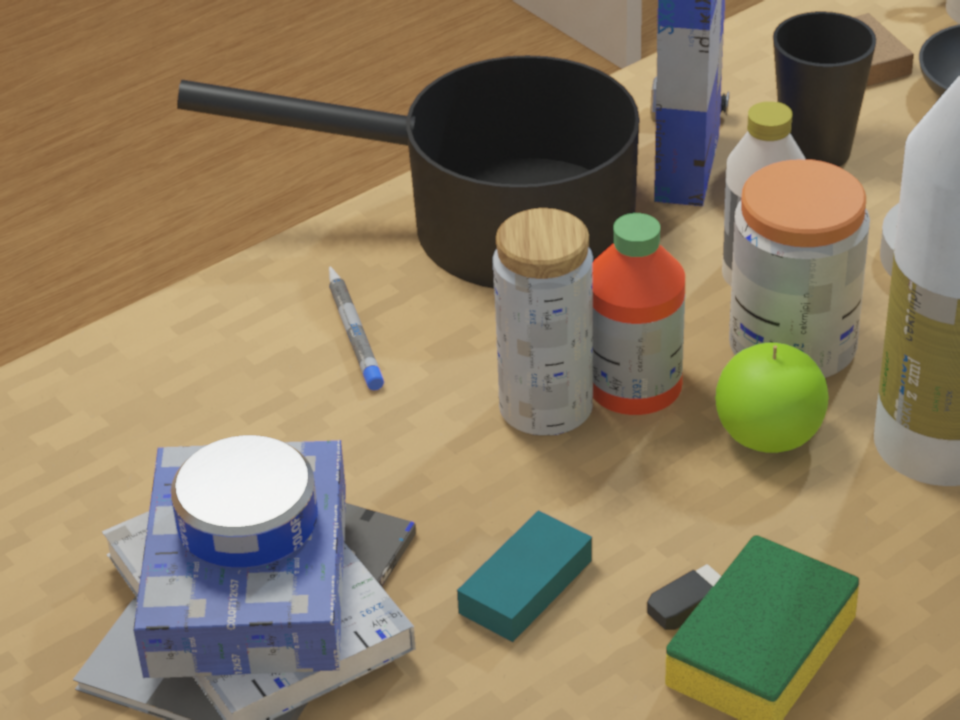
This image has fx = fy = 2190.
Q1. Where along the depth axis is point (x=823, y=64), counting from the camera?
A1. 1.62 m

Q2. Find the distance between the marker seen at (x=355, y=332) and the camera.
A2. 1.54 m

Q3. Guess how far the sponge seen at (x=761, y=631) is from the lens.
A3. 1.29 m

Q4. Depth estimate for the pot seen at (x=486, y=142), please.
A4. 1.70 m

Q5. Estimate how far from the lens point (x=761, y=362) is.
A5. 1.42 m

Q6. Tell me how far into the scene the jar seen at (x=800, y=261) sits, measured from the camera.
A6. 1.43 m

Q7. Given point (x=901, y=322) and point (x=538, y=121), return the one farther from the camera.
A7. point (x=538, y=121)

Q8. Please give distance of the pot seen at (x=486, y=142) from point (x=761, y=362).
A8. 0.37 m

